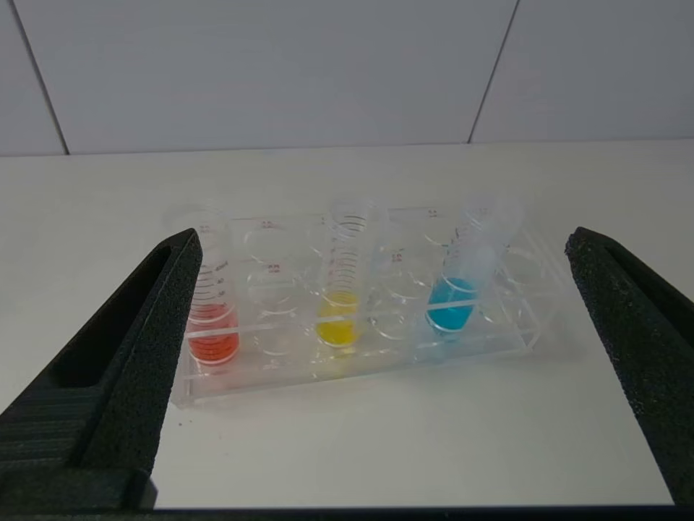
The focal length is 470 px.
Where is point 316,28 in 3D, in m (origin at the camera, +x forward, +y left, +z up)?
(0.387, 0.025, 0.194)

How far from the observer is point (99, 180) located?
40.5 cm

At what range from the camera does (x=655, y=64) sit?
485 millimetres

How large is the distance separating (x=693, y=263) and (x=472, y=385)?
0.881 feet

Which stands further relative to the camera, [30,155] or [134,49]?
[30,155]

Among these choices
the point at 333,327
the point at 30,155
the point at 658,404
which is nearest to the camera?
the point at 658,404

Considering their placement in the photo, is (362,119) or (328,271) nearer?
(328,271)

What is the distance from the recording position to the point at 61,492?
0.06 meters

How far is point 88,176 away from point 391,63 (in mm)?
288

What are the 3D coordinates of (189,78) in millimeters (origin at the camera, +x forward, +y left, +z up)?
(396, 135, 155)

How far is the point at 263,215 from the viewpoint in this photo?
0.40 m

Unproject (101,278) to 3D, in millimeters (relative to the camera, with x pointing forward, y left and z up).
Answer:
(338, 178, -13)

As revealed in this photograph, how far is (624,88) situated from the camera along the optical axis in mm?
501

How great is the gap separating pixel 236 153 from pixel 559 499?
0.38m

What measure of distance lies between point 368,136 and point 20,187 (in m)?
0.32

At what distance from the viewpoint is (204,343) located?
0.26 metres

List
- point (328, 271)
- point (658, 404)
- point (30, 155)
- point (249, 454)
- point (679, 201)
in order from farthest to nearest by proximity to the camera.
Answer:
point (679, 201) > point (30, 155) > point (328, 271) > point (249, 454) > point (658, 404)

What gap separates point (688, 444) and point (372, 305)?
270 millimetres

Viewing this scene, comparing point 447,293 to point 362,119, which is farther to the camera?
point 362,119

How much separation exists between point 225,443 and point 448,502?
0.13 m

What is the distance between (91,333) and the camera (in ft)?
0.27

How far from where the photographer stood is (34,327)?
1.006 ft

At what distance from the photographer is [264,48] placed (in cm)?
39.0
